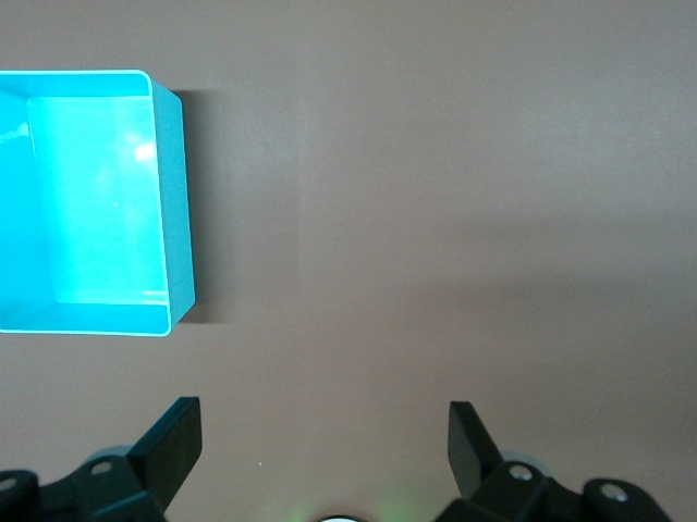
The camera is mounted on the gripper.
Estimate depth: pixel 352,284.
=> 620 mm.
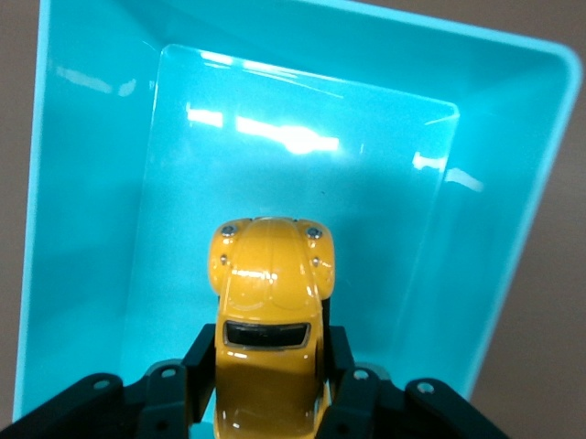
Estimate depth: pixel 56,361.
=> 224 mm.
